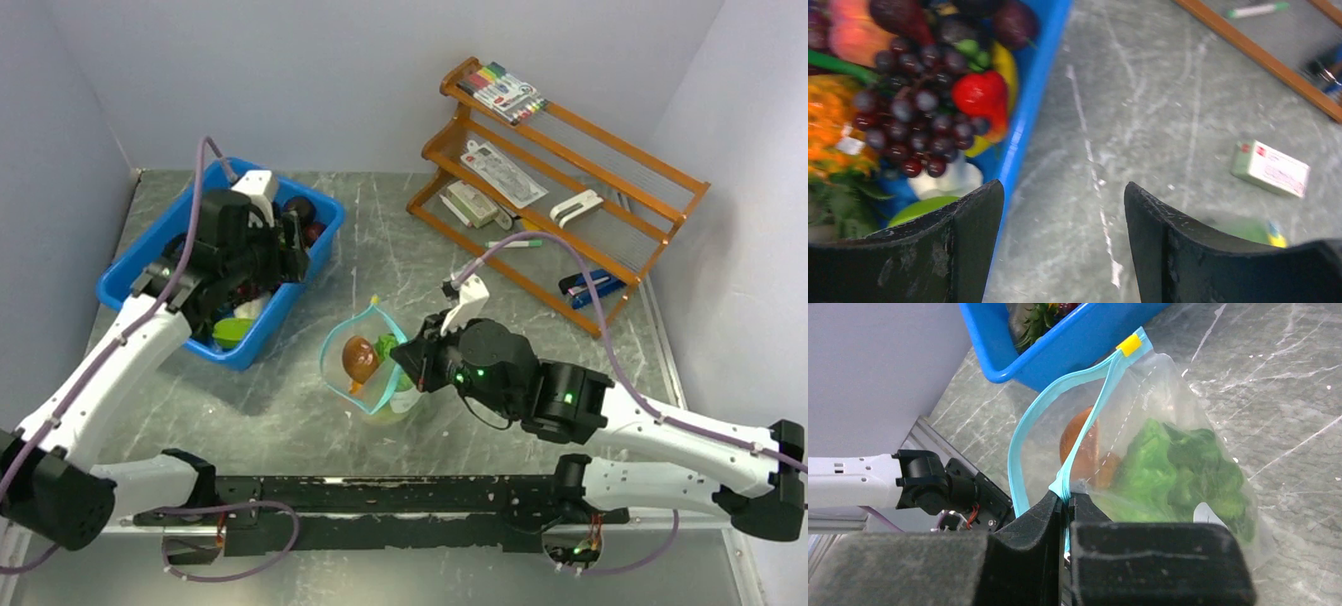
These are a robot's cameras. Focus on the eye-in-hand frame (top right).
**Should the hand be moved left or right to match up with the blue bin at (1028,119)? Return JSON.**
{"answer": "left"}

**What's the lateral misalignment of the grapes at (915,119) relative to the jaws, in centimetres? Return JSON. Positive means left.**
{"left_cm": 14.3}

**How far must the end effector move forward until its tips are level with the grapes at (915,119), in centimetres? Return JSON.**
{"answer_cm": 10.0}

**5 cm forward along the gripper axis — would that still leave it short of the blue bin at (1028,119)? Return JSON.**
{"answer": true}

